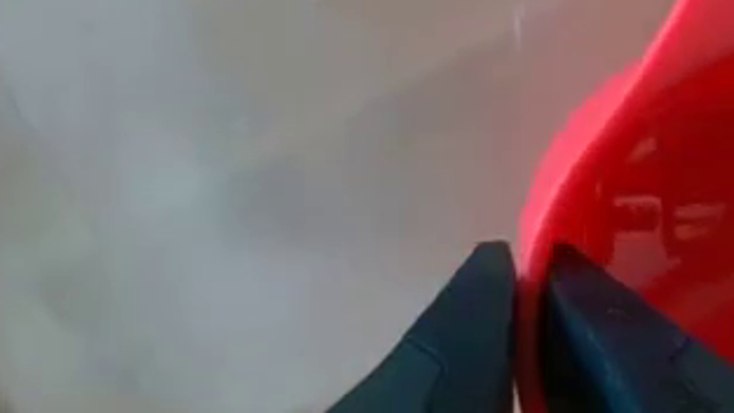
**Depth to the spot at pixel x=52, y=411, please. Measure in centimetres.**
16.7 cm

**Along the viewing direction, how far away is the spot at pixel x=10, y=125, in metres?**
0.153 m

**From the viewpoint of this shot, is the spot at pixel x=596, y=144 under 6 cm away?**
nope

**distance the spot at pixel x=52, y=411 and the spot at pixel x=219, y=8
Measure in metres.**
0.090 m

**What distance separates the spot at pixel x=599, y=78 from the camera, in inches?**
5.2 in

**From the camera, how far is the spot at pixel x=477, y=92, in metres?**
0.138 m

